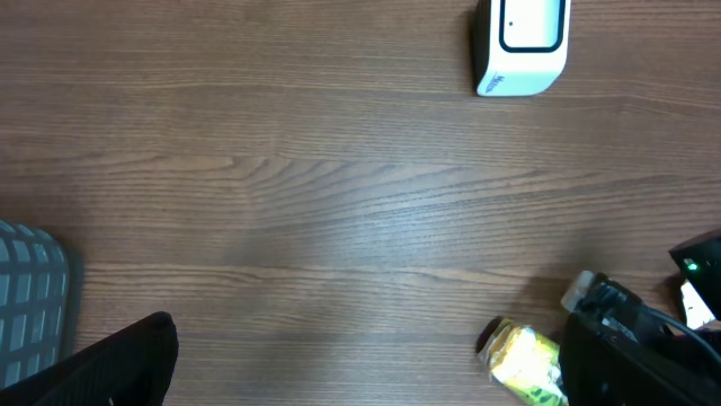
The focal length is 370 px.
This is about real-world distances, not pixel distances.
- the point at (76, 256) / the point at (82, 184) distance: 0.08 m
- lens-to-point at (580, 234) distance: 0.43 m
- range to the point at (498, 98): 0.45 m
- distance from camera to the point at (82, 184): 0.40 m
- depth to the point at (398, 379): 0.40 m
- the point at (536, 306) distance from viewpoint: 0.42 m
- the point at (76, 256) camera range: 0.39 m
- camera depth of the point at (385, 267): 0.41 m
